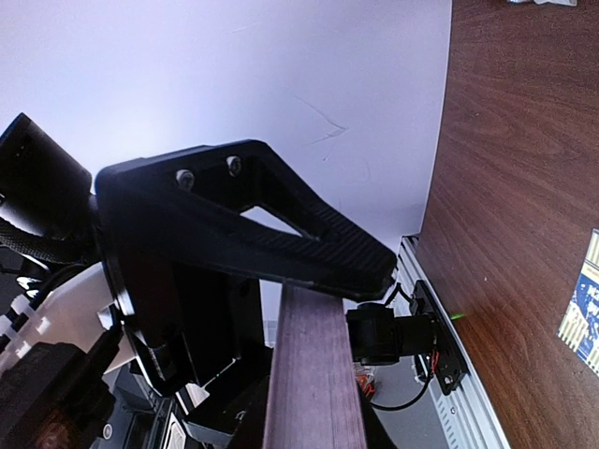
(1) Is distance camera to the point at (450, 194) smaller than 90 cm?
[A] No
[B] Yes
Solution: [B]
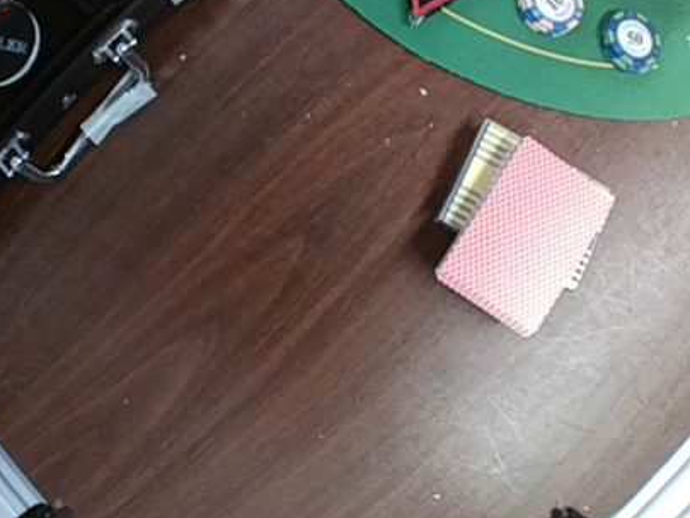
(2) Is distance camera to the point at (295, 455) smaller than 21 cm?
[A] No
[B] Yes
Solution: [A]
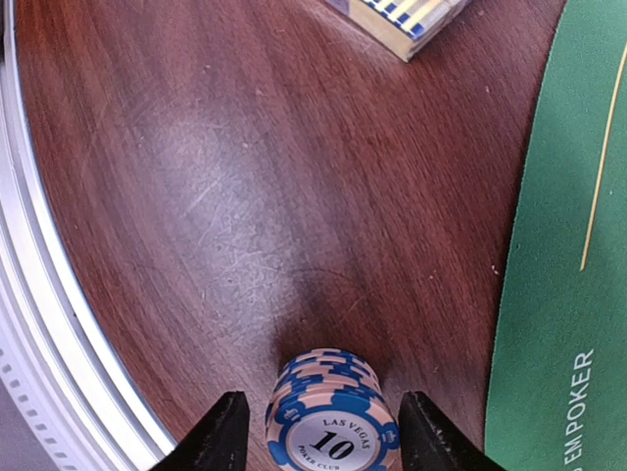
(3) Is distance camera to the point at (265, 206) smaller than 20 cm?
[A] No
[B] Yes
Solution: [B]
